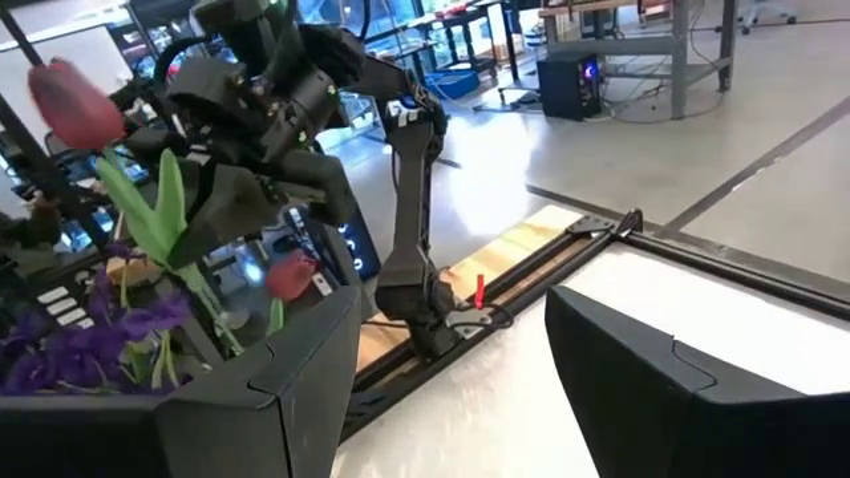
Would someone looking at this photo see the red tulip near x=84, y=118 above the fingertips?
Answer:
yes
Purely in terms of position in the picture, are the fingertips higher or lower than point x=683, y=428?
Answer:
higher
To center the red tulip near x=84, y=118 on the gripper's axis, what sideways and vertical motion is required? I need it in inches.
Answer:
left 7.7 inches, then up 1.3 inches
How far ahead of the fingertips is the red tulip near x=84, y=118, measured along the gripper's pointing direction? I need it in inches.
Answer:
5.7 inches
